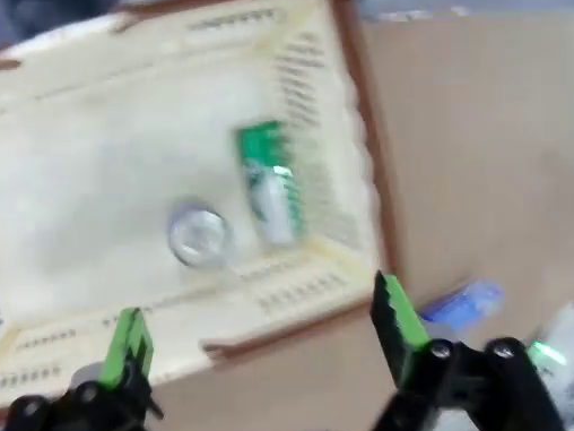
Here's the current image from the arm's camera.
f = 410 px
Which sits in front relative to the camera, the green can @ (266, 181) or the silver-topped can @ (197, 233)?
The silver-topped can.
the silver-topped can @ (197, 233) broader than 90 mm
No.
